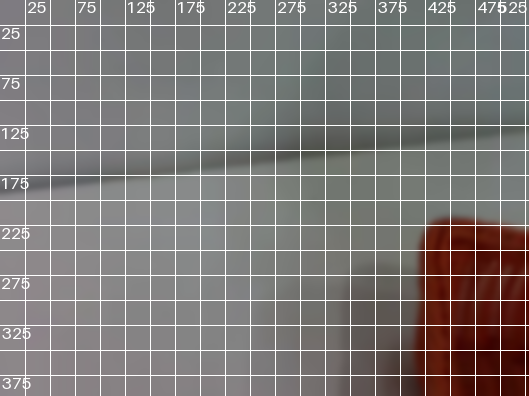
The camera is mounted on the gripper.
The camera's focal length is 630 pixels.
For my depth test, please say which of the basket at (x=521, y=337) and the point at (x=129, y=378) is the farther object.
the basket at (x=521, y=337)
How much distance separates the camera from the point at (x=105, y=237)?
440 mm, roughly.
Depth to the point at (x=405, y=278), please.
It's 470 mm away.
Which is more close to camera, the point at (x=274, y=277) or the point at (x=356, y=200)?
The point at (x=274, y=277) is the nearer one.
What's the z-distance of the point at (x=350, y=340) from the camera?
422 mm from the camera.
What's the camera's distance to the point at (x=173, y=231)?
Roughly 457 mm.
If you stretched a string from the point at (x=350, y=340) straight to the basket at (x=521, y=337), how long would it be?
Looks like 119 mm.
